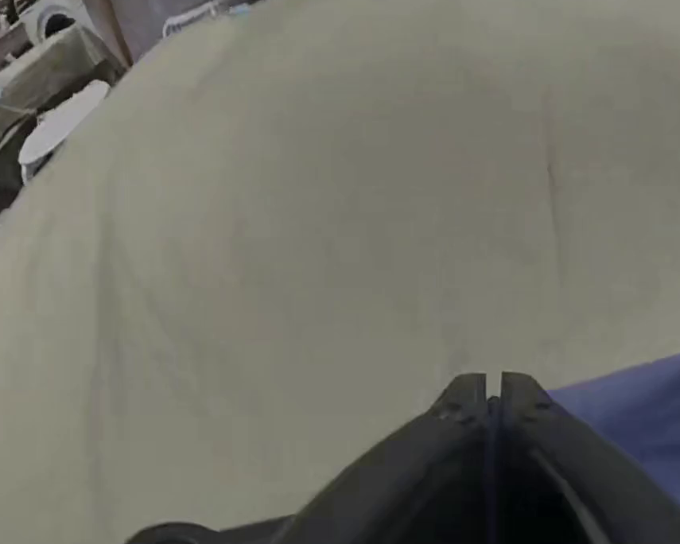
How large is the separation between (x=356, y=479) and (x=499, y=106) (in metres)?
0.363

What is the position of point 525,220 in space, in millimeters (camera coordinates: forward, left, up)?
(278, -121, 32)

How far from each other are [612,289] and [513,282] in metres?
0.059

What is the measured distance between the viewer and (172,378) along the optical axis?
12.39 inches

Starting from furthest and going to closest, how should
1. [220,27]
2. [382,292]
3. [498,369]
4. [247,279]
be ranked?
[220,27]
[247,279]
[382,292]
[498,369]

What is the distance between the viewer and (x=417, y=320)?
0.268 meters

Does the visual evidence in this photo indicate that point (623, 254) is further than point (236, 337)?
No

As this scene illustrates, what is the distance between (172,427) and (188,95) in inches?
20.27

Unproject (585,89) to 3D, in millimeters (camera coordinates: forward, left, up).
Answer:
(335, -213, 161)

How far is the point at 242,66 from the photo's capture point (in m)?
0.635

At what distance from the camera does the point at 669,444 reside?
5.79 inches

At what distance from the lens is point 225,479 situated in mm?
254

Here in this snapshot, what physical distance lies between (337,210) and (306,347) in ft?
0.381

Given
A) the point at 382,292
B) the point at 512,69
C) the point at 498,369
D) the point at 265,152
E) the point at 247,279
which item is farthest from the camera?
the point at 265,152

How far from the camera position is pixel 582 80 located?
34.4 centimetres

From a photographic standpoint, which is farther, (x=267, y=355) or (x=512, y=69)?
(x=512, y=69)

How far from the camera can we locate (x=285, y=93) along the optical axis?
520 millimetres

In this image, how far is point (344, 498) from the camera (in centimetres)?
7.5

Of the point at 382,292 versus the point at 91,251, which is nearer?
the point at 382,292

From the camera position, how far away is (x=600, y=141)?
0.960 feet

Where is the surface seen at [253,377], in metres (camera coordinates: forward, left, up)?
(0.290, 0.057, -0.067)

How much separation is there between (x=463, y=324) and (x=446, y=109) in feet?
0.737

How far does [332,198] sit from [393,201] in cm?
5.5
